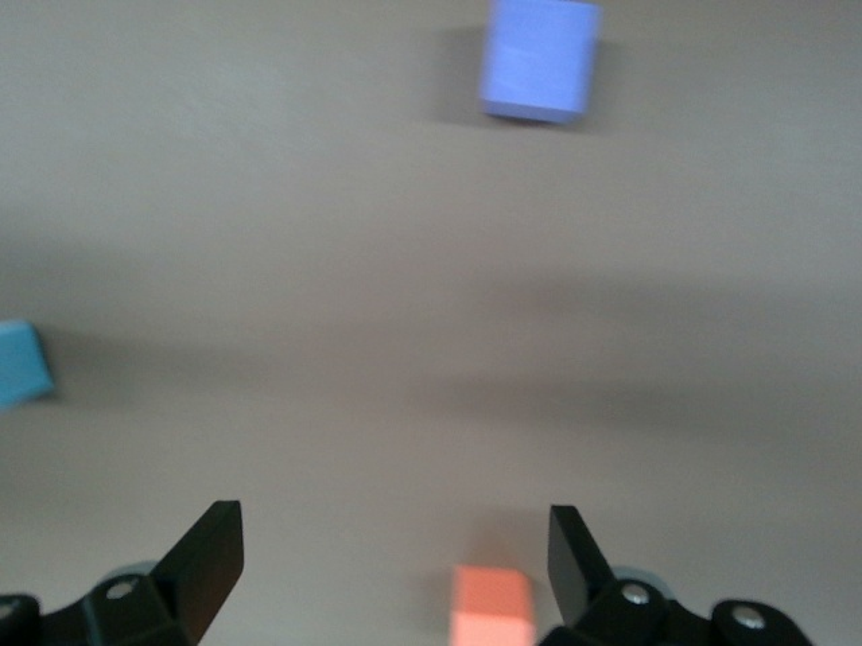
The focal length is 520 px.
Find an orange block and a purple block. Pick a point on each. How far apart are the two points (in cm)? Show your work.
Orange block: at (492, 607), depth ~ 43.9 cm
Purple block: at (539, 57), depth ~ 31.0 cm
Gap in the image plane ~ 40.0 cm
Depth gap = 43.9 - 31.0 = 12.9 cm
Total distance = sqrt(gap in the image plane**2 + depth gap**2) = sqrt(40.0**2 + 12.9**2) = 42.0 cm
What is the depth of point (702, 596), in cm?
46.9
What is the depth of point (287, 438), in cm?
45.6
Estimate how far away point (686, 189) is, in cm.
38.1
